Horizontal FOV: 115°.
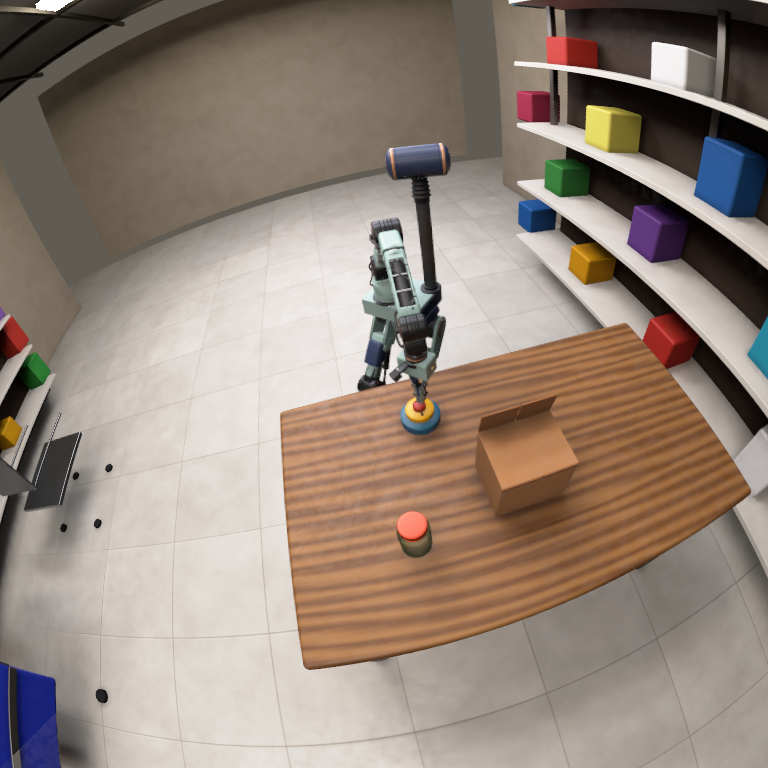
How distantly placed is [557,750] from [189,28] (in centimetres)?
820.9

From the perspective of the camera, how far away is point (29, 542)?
6.490 ft

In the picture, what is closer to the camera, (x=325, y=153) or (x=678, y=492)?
(x=678, y=492)

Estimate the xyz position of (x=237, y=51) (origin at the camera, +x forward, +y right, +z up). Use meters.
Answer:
(3.960, -2.223, 5.044)

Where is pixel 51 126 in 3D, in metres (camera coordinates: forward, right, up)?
(3.652, -5.631, 4.361)

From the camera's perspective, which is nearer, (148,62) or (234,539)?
(234,539)

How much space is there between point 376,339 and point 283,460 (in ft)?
2.741

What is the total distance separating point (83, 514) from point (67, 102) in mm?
6482

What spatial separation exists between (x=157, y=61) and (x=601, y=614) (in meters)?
7.887

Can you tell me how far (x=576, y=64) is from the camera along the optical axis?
1.625m

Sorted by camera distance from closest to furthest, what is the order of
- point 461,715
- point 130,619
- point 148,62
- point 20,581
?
point 461,715 → point 130,619 → point 20,581 → point 148,62

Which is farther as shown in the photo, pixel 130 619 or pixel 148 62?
pixel 148 62

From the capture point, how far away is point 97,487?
2.287m

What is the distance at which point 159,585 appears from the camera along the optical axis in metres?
1.760

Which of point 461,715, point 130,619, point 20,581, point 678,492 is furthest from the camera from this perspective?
point 20,581

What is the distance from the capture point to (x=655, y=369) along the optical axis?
1233 mm

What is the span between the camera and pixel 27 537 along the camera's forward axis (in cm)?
201.0

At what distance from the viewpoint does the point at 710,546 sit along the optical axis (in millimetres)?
1405

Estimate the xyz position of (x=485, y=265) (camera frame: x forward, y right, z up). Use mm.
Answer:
(3350, 939, 1097)

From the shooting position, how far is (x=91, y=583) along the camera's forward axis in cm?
176.3

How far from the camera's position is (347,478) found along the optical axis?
115.7cm

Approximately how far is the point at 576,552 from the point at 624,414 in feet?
1.740

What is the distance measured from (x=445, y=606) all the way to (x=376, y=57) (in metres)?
6.770
